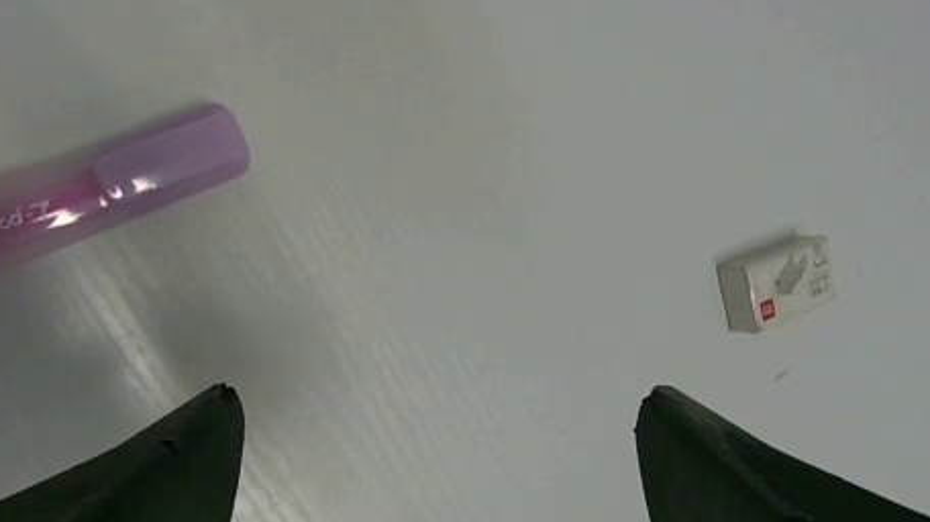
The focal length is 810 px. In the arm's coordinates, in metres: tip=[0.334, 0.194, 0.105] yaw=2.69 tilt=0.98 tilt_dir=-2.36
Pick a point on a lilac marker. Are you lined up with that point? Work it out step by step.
Lilac marker: pixel (35, 211)
Where the gripper would land if lowered straight down: (270, 370)
Offset right in the picture ~ -0.069 m
Offset up in the picture ~ 0.046 m
Picture right, in the arm's axes = (cos(yaw), sin(yaw)) = (cos(2.69), sin(2.69)) = (-0.900, 0.436)
Picture up, in the arm's axes = (-sin(yaw), cos(yaw)) = (-0.436, -0.900)
Move = offset right * picture right + offset up * picture up = -0.069 * (-0.900, 0.436) + 0.046 * (-0.436, -0.900) = (0.042, -0.071) m
Target = tip + move = (0.334, 0.194) + (0.042, -0.071) = (0.376, 0.123) m
Distance to move = sqrt(0.042**2 + (-0.071)**2) = 0.082 m
Lined up (within 0.02 m)? 0.082 >= 0.02, so no
